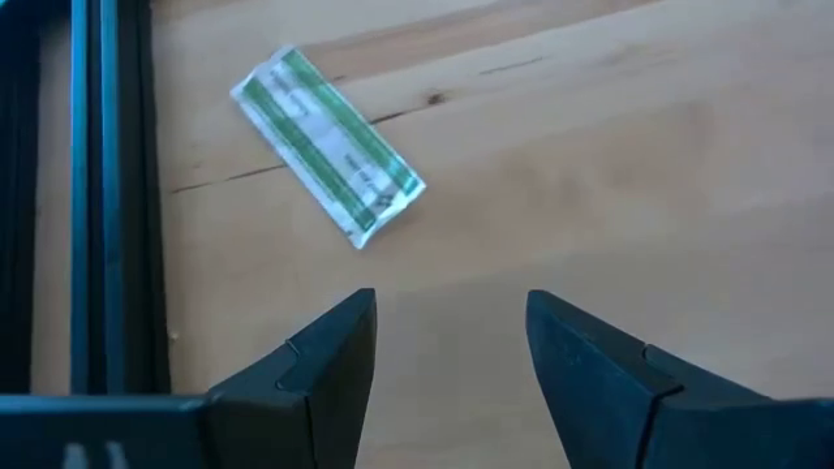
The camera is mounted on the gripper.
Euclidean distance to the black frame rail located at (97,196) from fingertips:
0.141 m
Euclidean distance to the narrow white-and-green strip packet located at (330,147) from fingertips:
0.090 m
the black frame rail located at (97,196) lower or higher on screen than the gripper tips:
higher
